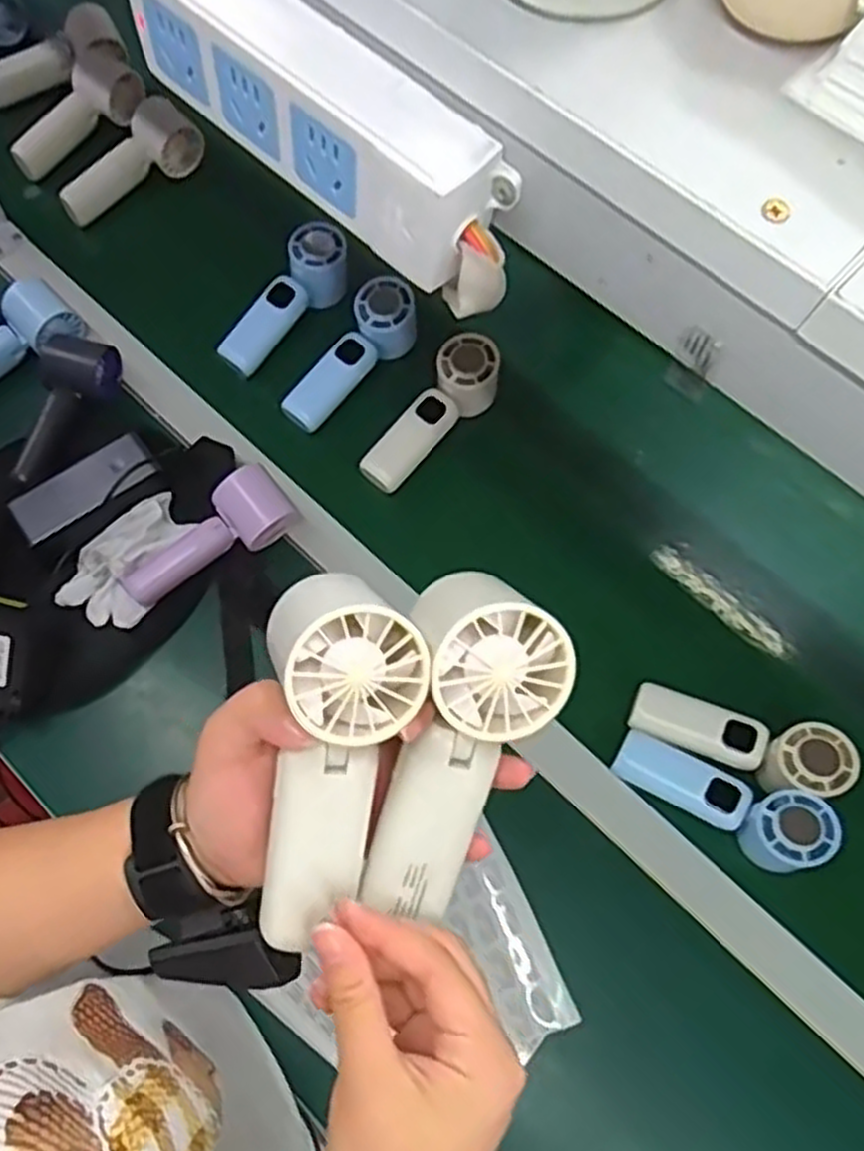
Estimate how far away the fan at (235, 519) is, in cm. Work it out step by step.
Edges: (140, 605), (271, 476)
Physical span ≈ 15.6 cm
Span in pixels = √((271 − 140)² + (605 − 476)²) = 184 px
Focal length ≈ 790 px
Distance from the camera = focal length × physical span ÷ span in pixels = 790 × 15.6 ÷ 184 = 67.0 cm
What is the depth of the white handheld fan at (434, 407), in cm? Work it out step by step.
Edges: (492, 339), (384, 493)
Physical span ≈ 17.0 cm
Span in pixels = √((492 − 384)² + (493 − 339)²) = 188 px
Distance from the camera = focal length × physical span ÷ span in pixels = 790 × 17.0 ÷ 188 = 71.4 cm
